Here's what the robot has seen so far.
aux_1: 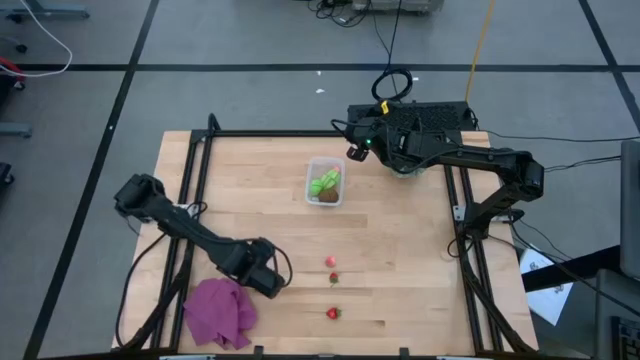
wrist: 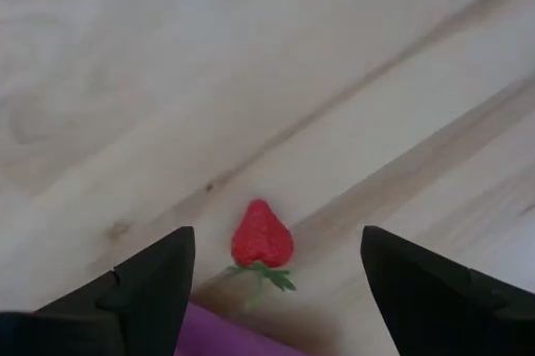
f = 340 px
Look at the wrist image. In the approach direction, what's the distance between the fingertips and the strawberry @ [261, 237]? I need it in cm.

4.9 cm

